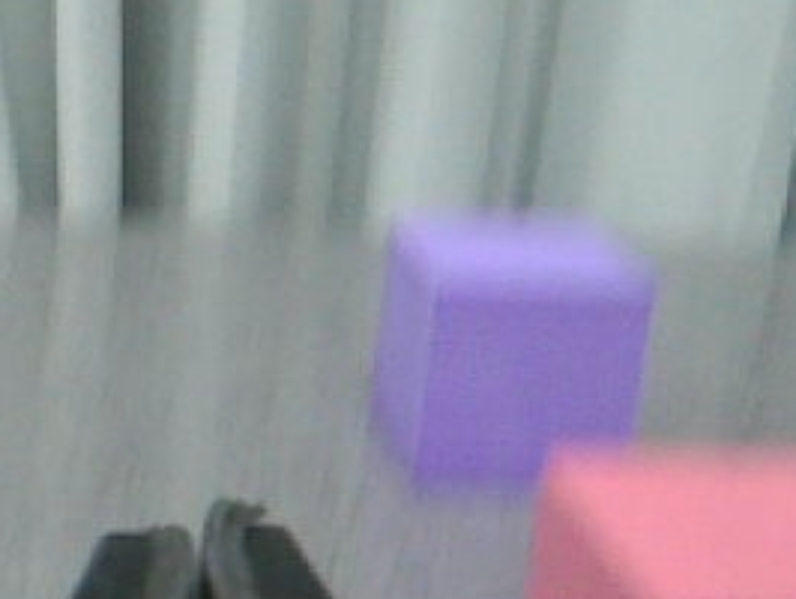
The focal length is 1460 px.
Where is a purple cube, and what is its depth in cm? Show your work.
Position in the image: (510, 351)
Edge pixels: (379, 345), (645, 358)
Span in the image = sqrt((645 - 379)^2 + (358 - 345)^2) = 266 px
Actual span ≈ 7.7 cm
Depth = focal length * actual span / span in the image = 1460 * 7.7 / 266 = 42.3 cm
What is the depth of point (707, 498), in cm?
27.4
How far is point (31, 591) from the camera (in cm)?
34.2
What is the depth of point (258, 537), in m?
0.12
